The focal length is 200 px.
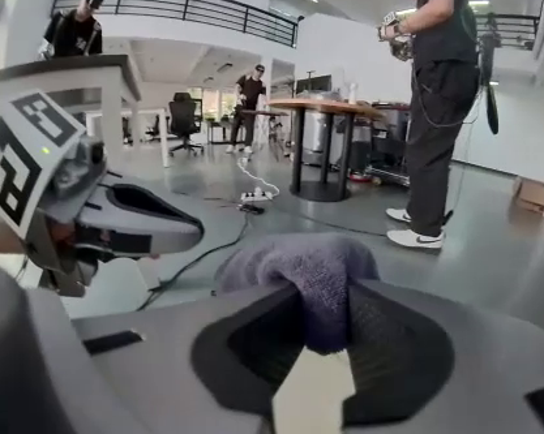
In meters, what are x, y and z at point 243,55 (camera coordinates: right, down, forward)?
(-1.008, -4.217, 4.281)

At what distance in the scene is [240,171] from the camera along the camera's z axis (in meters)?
2.322

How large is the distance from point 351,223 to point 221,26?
17.987 ft

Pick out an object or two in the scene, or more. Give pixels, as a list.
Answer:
- cloth (294, 266)

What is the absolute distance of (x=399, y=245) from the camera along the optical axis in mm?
923

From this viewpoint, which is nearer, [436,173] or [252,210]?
[436,173]

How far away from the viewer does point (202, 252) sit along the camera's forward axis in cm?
95.8

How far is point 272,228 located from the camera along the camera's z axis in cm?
115.0

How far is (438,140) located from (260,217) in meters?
1.100

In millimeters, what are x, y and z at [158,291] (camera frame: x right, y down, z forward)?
(-437, 289, 736)

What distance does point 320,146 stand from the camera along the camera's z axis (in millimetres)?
2405

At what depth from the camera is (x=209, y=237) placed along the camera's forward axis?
106.6 centimetres

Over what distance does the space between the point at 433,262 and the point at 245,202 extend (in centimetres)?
123.8

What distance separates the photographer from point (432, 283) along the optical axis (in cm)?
66.0

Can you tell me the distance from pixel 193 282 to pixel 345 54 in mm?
4592

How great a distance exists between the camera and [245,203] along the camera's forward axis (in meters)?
1.446

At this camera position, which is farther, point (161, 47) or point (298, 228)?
point (161, 47)

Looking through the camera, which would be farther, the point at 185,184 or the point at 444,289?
the point at 185,184
